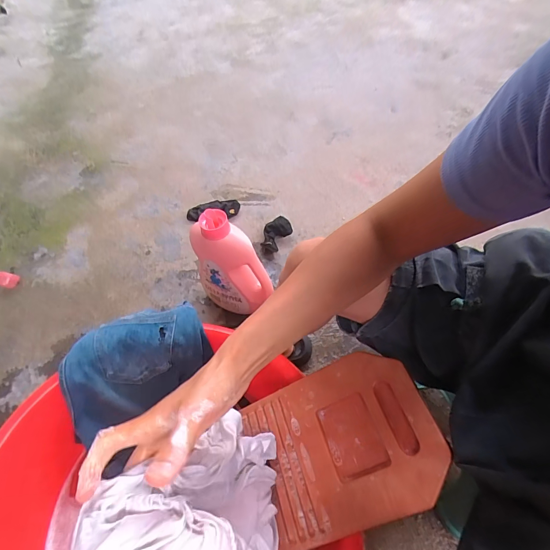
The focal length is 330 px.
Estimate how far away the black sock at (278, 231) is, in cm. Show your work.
Opposite edges: (288, 220), (262, 252)
Actual size ~ 12.4 cm
Size in the image = sqrt((288 - 262)**2 + (252 - 220)**2) = 41 px
Distance from the camera = focal length * actual size / size in the image = 330 * 12.4 / 41 = 99.8 cm
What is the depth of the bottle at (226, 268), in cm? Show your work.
Opposite edges: (201, 213), (253, 312)
Actual size ~ 26.3 cm
Size in the image = sqrt((253 - 201)**2 + (312 - 213)**2) = 112 px
Distance from the camera = focal length * actual size / size in the image = 330 * 26.3 / 112 = 77.5 cm
